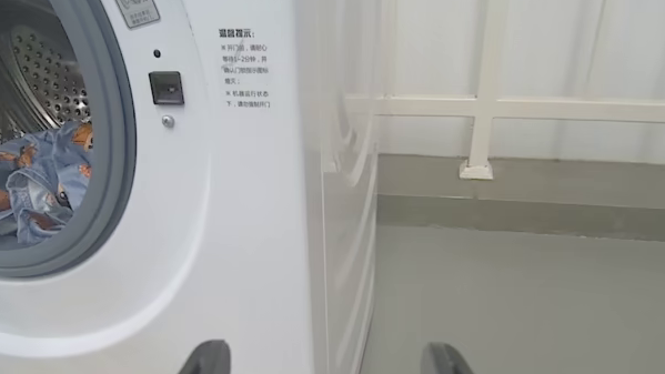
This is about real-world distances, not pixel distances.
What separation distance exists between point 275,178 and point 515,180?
1027mm

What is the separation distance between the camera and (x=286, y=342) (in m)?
0.434

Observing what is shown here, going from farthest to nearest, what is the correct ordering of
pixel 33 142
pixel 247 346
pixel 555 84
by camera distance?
1. pixel 555 84
2. pixel 33 142
3. pixel 247 346

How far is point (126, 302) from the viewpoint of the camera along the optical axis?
18.41 inches

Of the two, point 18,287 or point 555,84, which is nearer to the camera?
point 18,287

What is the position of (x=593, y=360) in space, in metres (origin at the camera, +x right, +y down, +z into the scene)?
(0.390, 0.257, 0.805)

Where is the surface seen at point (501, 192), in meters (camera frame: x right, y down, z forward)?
(0.360, 0.015, 1.233)

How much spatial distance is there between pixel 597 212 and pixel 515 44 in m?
0.403

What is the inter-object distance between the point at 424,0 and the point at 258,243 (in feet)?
3.372

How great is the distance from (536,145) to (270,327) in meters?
1.128

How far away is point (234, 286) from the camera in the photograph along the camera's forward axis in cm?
42.2

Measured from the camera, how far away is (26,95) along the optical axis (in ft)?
2.746

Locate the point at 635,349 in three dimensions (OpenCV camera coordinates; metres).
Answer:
(0.465, 0.246, 0.829)

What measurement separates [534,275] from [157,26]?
0.868m

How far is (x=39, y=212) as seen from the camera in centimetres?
49.7

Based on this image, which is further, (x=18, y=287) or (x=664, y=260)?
(x=664, y=260)

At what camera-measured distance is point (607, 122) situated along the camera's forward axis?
1.356 metres

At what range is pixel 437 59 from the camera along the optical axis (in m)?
1.335

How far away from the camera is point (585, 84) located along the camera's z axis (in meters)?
1.295

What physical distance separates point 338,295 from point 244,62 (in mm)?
253

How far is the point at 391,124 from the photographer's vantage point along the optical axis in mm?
1411

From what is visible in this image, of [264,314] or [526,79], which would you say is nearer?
[264,314]

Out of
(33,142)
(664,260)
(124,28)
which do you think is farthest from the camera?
(664,260)
